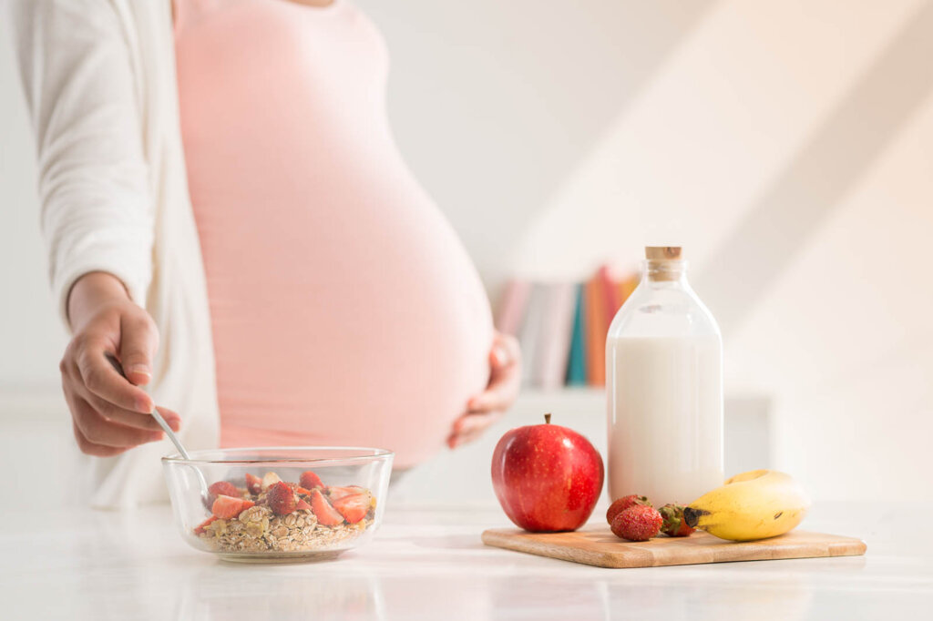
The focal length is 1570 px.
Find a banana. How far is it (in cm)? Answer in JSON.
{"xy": [750, 506], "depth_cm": 117.9}
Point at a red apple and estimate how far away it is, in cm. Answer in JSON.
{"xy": [547, 476], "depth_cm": 124.8}
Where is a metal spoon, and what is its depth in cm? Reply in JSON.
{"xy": [168, 432], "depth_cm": 120.9}
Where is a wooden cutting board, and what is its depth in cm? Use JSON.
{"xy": [670, 548], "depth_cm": 115.5}
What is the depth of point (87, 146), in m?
1.540
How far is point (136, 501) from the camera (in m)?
1.619
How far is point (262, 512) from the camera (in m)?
1.138
